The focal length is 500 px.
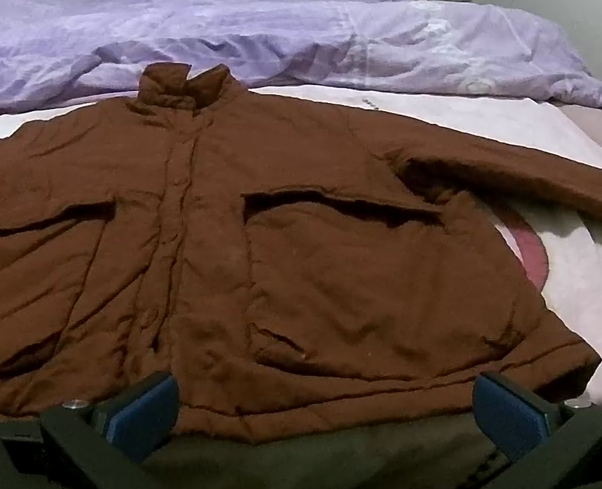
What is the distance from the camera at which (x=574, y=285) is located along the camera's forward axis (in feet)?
1.249

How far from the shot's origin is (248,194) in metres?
0.428

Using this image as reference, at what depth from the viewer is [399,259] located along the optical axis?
0.375 meters

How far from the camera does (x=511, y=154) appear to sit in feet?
1.781

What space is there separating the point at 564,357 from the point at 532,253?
0.525 ft

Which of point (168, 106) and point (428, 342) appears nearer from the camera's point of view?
point (428, 342)

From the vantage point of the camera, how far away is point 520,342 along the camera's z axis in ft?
0.969

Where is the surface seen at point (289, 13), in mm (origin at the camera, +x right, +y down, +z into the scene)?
(-27, -477, 963)

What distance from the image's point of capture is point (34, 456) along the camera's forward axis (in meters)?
0.079

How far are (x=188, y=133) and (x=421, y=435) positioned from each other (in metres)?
0.387

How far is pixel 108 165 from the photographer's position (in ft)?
1.536

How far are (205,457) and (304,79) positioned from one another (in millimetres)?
686

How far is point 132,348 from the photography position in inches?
11.11

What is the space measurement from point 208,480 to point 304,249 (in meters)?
0.188

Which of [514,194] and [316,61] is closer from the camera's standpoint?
[514,194]

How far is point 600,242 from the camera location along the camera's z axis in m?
0.439

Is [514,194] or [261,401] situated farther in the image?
[514,194]

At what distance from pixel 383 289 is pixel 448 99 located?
54.5cm

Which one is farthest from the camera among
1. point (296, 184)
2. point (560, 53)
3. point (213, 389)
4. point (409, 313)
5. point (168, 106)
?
point (560, 53)

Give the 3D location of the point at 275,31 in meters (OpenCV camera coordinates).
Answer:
(-0.048, -0.380, 0.843)

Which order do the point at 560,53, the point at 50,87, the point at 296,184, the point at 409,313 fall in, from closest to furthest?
the point at 409,313 → the point at 296,184 → the point at 50,87 → the point at 560,53

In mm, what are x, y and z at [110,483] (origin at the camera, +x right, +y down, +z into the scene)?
(-29, 35, 65)

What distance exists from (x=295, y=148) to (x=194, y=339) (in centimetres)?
26.2
